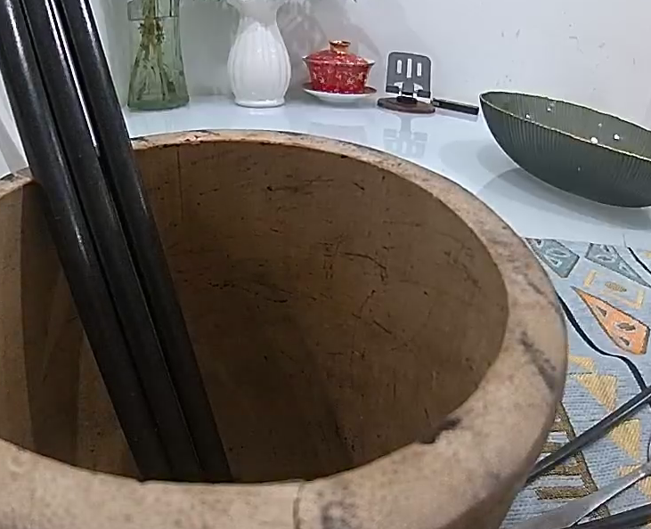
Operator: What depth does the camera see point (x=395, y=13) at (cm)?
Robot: 89.5
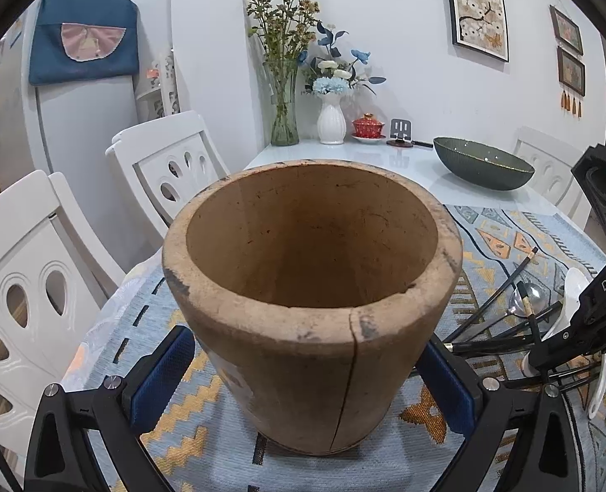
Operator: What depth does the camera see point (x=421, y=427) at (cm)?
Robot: 11.6
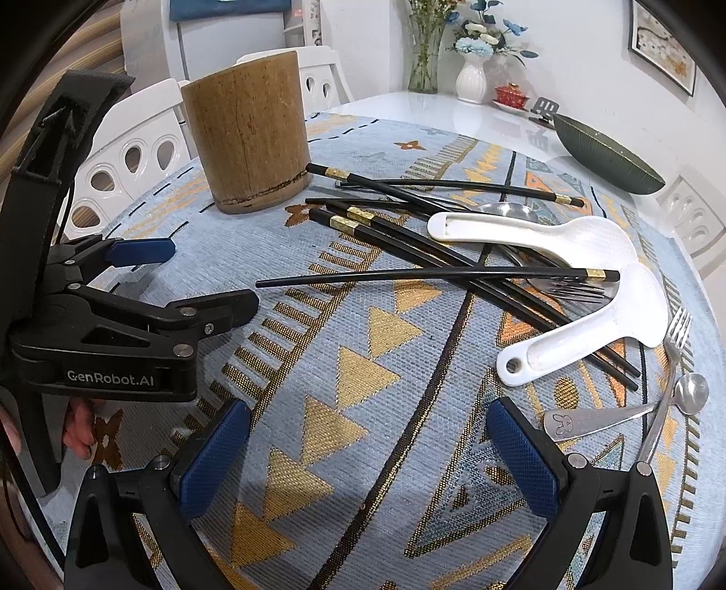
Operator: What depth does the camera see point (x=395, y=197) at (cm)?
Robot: 20.0
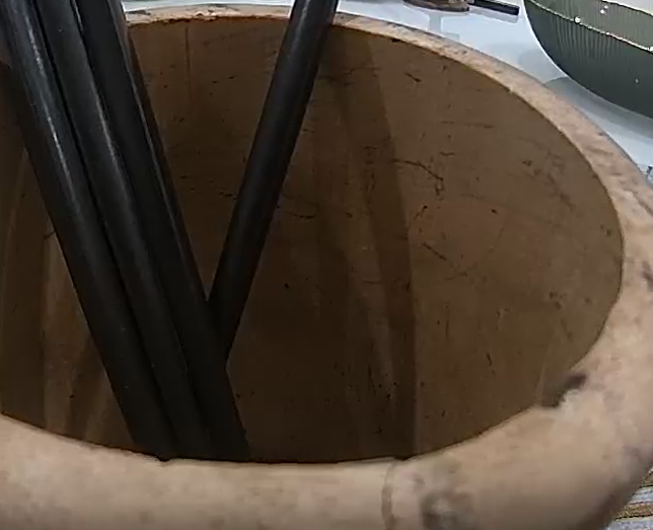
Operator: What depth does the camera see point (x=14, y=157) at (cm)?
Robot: 9.0
